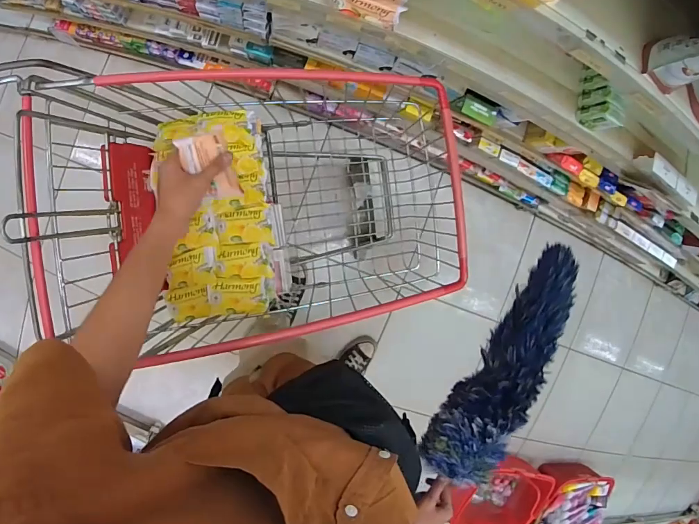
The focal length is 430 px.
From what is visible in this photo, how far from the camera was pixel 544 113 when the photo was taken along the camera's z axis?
578 mm

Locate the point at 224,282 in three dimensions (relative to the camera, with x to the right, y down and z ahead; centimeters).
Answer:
(-19.7, 3.4, 66.2)

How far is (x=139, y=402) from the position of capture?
120.0 cm

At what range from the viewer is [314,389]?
431 mm

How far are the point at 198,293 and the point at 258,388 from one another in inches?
9.42

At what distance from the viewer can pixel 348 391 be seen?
1.419 feet

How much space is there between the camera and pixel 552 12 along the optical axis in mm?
366

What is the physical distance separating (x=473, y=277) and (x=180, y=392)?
1.05m

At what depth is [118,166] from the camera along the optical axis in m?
0.56

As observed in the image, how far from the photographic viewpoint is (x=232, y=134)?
621mm

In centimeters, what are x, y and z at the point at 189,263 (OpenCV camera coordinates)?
(-25.5, 0.4, 65.4)

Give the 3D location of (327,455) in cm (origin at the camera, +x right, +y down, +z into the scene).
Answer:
(-1.3, 17.6, 36.3)

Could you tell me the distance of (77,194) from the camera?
3.455 ft

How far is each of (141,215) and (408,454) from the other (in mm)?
510

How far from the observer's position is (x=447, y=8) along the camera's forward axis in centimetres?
56.2
